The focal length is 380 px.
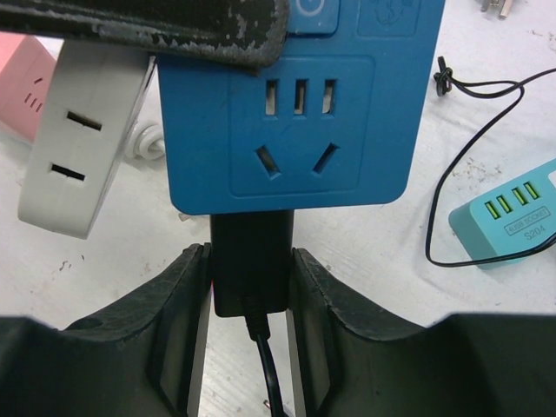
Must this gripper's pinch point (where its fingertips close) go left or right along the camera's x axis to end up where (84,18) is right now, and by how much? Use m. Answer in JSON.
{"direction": "left", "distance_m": 0.018}

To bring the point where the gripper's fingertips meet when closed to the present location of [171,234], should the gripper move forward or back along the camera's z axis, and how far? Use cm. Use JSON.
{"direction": "forward", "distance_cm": 13.7}

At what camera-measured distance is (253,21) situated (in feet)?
0.218

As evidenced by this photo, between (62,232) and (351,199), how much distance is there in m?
0.070

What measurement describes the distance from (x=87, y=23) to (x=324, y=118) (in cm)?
4.8

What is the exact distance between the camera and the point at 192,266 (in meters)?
0.115

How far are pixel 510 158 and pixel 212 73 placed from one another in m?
0.300

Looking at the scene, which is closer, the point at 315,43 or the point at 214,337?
the point at 315,43

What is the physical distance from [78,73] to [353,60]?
0.181ft

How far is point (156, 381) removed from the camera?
0.223 ft

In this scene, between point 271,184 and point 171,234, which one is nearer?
point 271,184

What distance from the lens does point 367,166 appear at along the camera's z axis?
89mm

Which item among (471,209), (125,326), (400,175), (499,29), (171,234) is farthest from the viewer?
(499,29)

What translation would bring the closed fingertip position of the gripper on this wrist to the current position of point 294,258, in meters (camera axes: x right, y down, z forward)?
(0.018, -0.001, -0.022)

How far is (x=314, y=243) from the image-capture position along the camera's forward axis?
0.284m

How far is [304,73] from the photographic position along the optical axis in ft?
0.255

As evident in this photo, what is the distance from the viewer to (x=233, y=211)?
0.291 feet

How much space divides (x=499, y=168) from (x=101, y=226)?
31.4cm

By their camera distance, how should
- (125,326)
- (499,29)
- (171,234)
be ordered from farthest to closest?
(499,29), (171,234), (125,326)

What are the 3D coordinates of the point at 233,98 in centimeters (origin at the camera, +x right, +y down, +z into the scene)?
(-0.9, -2.3, 7.7)

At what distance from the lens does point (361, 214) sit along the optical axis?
291 mm

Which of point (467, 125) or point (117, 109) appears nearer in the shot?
point (117, 109)

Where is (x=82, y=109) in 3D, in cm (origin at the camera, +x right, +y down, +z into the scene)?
(-4.0, -2.0, 7.4)

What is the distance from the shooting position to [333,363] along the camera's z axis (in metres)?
0.067

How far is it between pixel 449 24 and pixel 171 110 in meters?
0.343

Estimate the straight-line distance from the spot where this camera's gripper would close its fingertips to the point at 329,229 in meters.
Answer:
0.147

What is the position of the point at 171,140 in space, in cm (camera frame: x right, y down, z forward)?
(-2.3, -1.4, 7.9)
